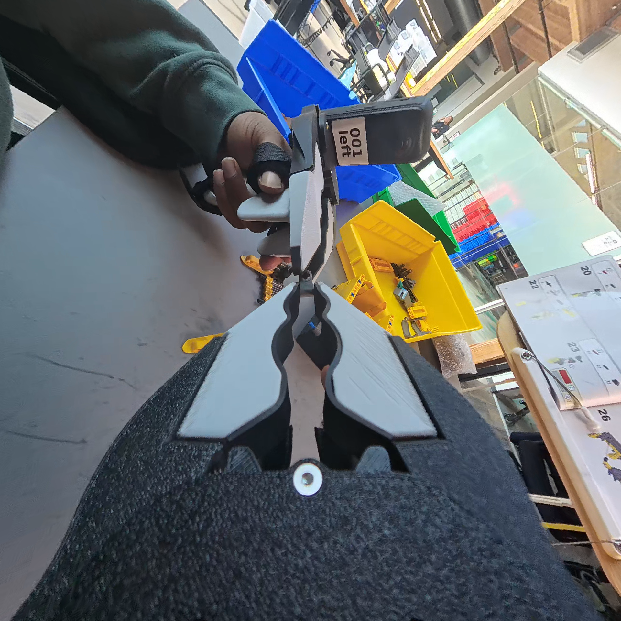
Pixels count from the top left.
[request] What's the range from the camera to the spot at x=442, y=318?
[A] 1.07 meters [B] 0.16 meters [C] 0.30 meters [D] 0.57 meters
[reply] D
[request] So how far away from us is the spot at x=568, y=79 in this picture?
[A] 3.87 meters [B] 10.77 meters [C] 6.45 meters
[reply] A
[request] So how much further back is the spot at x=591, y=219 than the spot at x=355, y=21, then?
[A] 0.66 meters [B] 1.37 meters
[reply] B
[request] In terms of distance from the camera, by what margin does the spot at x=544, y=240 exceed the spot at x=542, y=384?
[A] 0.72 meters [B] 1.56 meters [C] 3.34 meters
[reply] C
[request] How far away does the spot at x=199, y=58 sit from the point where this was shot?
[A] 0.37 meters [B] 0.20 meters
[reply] B
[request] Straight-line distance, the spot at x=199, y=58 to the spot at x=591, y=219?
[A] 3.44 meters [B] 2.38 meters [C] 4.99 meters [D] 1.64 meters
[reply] C
